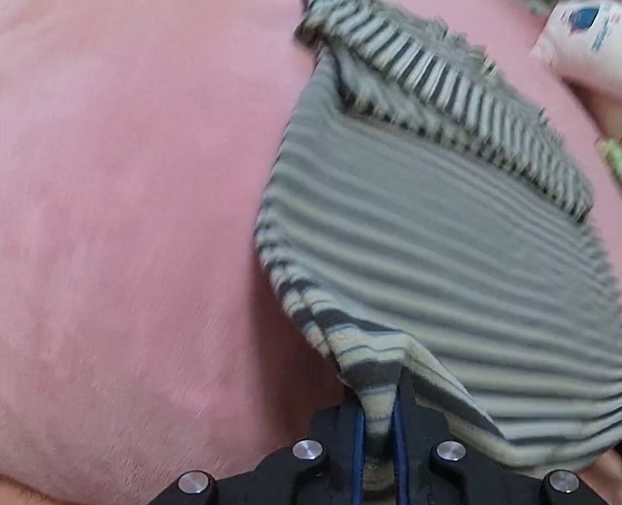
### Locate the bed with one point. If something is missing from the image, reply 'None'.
(x=74, y=193)

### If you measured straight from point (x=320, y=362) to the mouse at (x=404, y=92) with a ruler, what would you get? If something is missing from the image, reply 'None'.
None

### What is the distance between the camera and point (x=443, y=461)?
66 mm.

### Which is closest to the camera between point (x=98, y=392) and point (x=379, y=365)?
Point (x=379, y=365).

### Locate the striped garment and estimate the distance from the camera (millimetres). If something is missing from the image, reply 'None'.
(x=432, y=216), 252 mm

